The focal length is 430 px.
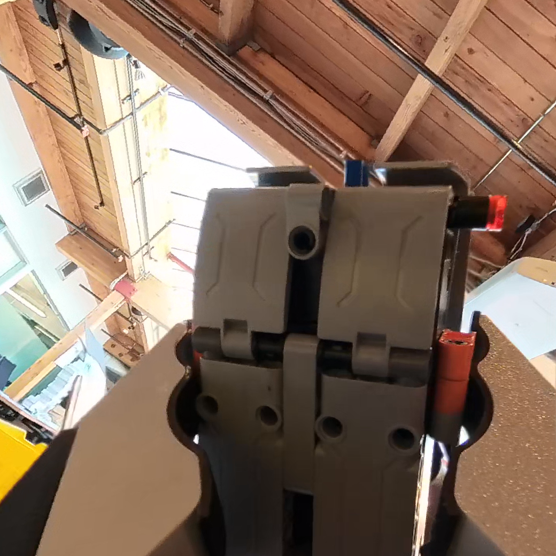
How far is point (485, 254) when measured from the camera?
2960mm

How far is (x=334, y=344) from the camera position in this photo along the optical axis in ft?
0.32

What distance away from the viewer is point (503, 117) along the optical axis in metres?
2.55

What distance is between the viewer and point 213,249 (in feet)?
0.35

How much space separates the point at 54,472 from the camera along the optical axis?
0.260 ft

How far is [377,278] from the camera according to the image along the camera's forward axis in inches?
3.58

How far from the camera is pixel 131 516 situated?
6.8 centimetres

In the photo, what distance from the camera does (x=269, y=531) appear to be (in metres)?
0.10
